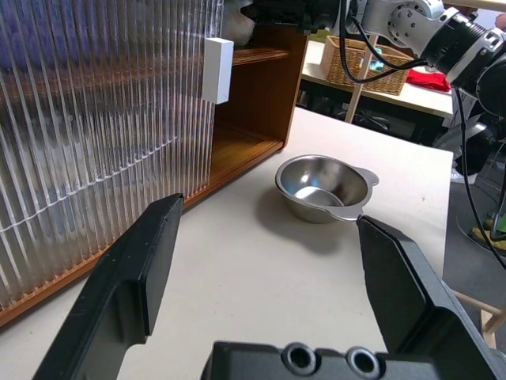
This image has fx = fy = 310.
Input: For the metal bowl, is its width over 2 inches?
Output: Yes.
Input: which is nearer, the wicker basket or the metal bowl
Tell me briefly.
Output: The metal bowl is nearer.
